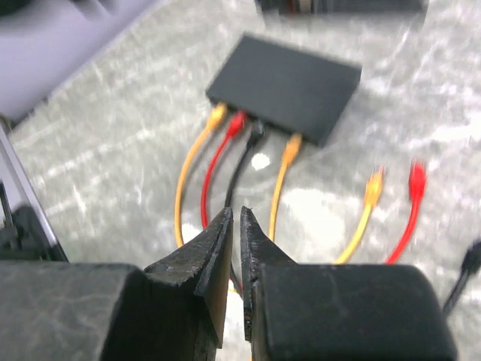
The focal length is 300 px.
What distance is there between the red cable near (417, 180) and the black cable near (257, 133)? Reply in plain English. About 17.0 centimetres, straight-line.
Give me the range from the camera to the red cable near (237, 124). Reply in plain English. Looks like 35.0 centimetres.
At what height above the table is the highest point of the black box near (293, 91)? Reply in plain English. It reaches 2.5 centimetres.
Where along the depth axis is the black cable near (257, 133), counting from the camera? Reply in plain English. 33.6 centimetres, roughly.
